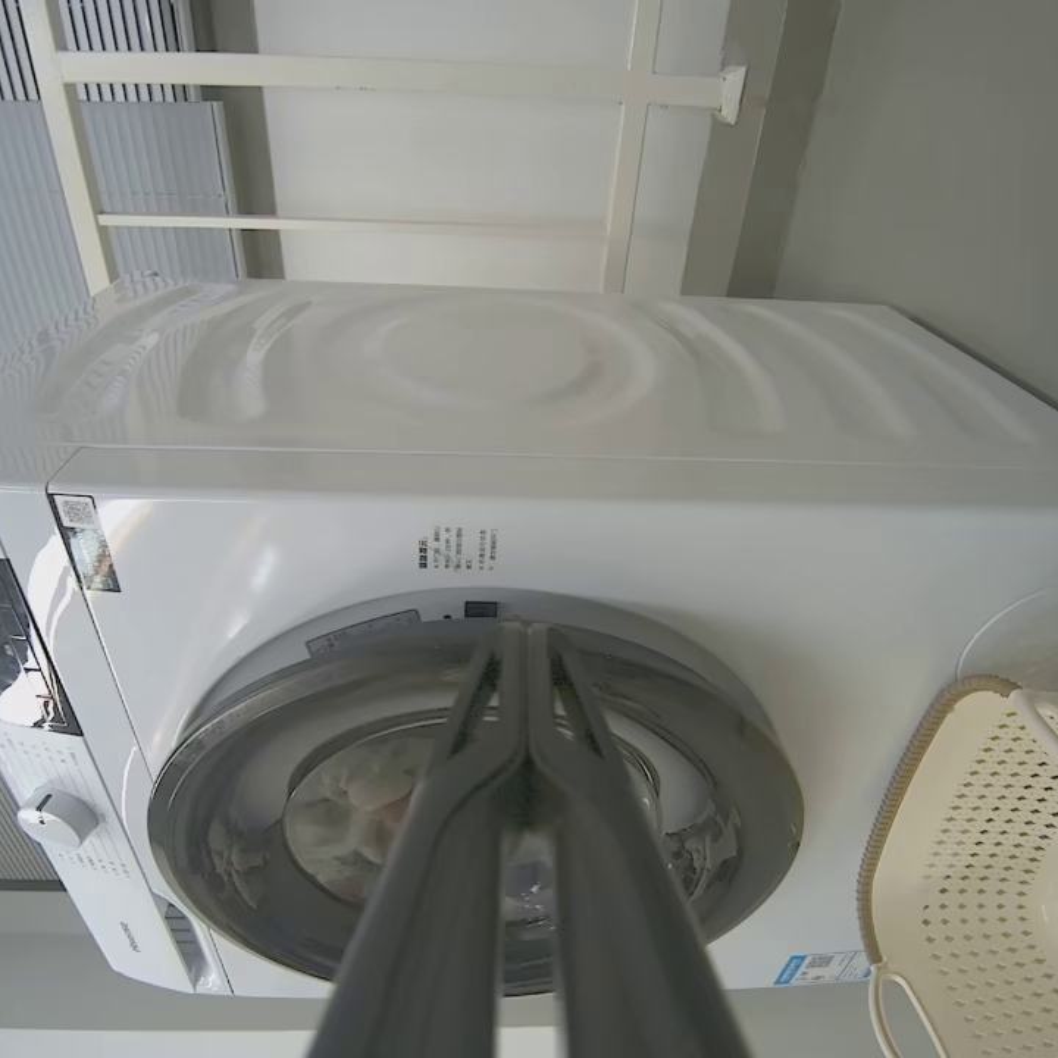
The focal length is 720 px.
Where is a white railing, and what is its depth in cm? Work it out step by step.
Location: (632, 85)
Endpoints: (52, 146), (642, 146)
Size in the image = 642 - 52 = 590 px
True size ≈ 80.3 cm
Depth = focal length · true size / size in the image = 720 · 80.3 / 590 = 98.0 cm
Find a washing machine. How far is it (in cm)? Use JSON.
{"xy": [221, 516], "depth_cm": 38.4}
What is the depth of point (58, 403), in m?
0.440
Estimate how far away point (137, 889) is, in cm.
56.4
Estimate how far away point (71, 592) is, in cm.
40.4
